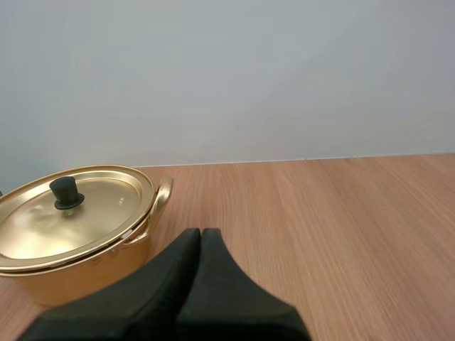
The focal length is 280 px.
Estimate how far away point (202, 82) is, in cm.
43.3
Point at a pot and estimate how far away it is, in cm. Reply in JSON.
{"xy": [76, 226], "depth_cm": 25.2}
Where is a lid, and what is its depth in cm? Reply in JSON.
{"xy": [57, 225], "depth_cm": 25.6}
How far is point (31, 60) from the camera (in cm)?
41.1
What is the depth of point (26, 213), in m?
0.270
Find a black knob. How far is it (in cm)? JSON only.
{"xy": [64, 187], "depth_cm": 26.3}
